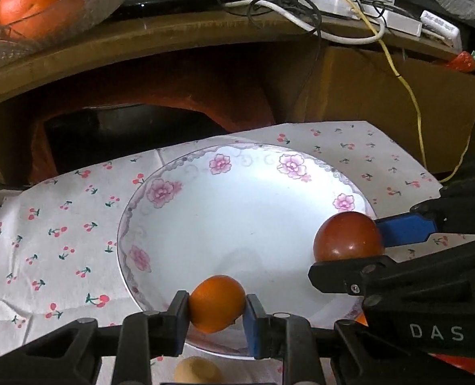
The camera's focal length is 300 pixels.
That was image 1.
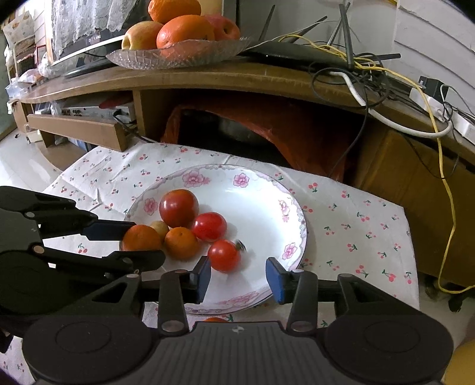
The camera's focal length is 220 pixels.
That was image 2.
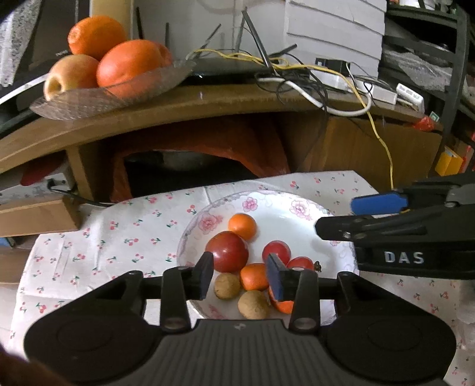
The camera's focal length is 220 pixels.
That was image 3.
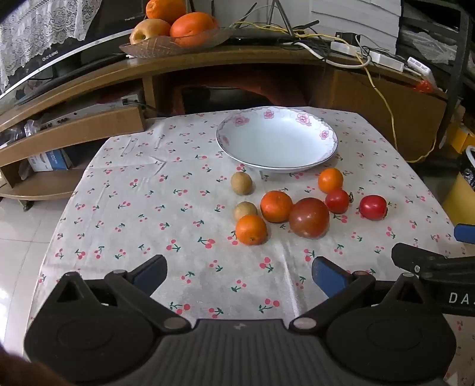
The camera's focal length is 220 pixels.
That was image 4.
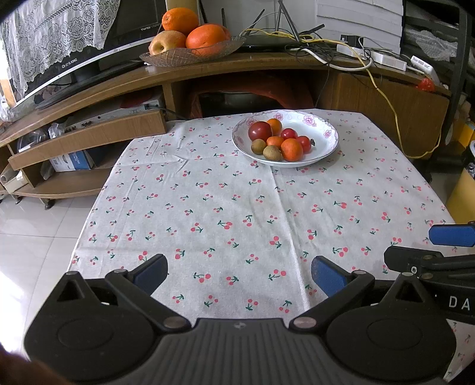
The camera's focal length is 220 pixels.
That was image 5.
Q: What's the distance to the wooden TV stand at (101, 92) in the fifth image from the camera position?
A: ~14.4 inches
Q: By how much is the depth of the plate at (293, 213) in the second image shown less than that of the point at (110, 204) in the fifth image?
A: 3.7 inches
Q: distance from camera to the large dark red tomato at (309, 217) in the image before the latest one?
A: ~8.2 inches
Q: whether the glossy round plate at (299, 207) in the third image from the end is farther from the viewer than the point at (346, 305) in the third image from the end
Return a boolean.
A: true
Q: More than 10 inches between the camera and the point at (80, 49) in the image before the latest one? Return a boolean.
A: true
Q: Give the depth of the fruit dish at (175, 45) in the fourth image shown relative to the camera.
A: ~11.7 inches
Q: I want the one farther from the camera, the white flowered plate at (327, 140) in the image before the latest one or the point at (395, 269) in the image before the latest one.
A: the white flowered plate at (327, 140) in the image before the latest one
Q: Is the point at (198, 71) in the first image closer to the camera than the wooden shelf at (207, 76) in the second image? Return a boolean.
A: false
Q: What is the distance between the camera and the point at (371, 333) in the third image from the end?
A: ~1.9 inches
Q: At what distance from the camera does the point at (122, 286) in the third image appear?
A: ~3.2 inches
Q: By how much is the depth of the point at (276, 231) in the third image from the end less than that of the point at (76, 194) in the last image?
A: 12.4 inches
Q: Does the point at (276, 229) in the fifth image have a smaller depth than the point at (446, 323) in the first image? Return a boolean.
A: false
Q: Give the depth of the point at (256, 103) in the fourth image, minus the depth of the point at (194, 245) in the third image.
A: 10.6 inches
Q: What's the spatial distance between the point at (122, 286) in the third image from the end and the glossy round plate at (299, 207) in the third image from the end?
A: ~8.9 inches
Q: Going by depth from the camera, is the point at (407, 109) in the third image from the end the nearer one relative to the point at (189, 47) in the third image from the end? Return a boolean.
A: true
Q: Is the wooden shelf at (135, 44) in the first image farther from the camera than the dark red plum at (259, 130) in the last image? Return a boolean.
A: false
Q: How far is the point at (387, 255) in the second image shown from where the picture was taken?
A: ~8.3 inches
